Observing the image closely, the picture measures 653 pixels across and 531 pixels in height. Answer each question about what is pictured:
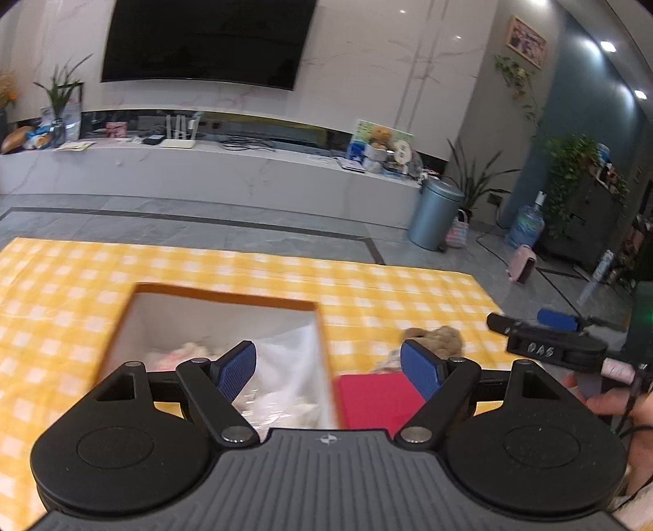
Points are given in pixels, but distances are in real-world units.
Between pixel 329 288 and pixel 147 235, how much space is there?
107.4cm

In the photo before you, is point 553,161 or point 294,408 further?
point 553,161

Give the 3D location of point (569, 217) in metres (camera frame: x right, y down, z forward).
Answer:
(2.120, -0.498, 2.018)

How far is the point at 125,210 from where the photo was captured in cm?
132.5

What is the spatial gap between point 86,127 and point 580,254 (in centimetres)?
434.7

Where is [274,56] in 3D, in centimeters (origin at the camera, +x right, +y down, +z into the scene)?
(-28.2, -114.8, 128.9)

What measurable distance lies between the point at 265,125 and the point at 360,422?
1.773m

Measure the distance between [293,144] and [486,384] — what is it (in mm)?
1868

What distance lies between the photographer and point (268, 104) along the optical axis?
1542mm

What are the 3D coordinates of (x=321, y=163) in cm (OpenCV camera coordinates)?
(-3.3, -62.7, 165.3)

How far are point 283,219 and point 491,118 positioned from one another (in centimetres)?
166.0

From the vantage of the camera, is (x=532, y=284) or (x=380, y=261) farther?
(x=532, y=284)

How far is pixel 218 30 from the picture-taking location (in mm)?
1135

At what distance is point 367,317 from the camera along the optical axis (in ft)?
1.660

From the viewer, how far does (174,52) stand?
1.151 metres

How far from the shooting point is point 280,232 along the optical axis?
149.0cm

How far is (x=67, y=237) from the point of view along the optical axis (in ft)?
3.373

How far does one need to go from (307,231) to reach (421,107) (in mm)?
1106

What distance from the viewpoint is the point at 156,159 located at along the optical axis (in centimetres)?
136.7

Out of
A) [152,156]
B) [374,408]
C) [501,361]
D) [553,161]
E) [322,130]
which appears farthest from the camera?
[553,161]

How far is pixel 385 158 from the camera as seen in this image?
1.743m

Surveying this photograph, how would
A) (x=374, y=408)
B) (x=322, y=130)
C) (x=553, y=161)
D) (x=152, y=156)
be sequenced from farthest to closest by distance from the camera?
1. (x=553, y=161)
2. (x=322, y=130)
3. (x=152, y=156)
4. (x=374, y=408)

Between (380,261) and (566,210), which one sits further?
(566,210)
